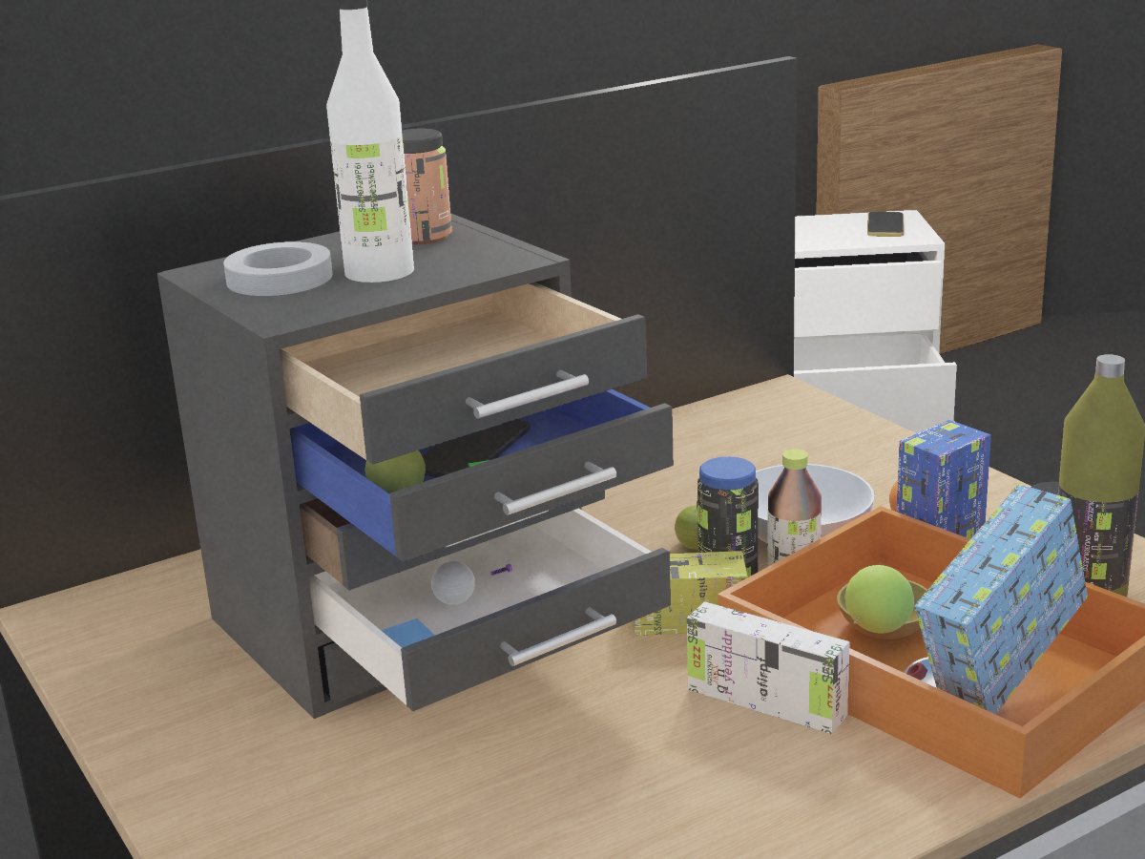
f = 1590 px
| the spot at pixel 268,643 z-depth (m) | 1.8 |
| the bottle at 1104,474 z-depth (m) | 1.8 |
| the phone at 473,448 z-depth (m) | 1.7 |
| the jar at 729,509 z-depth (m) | 1.9 |
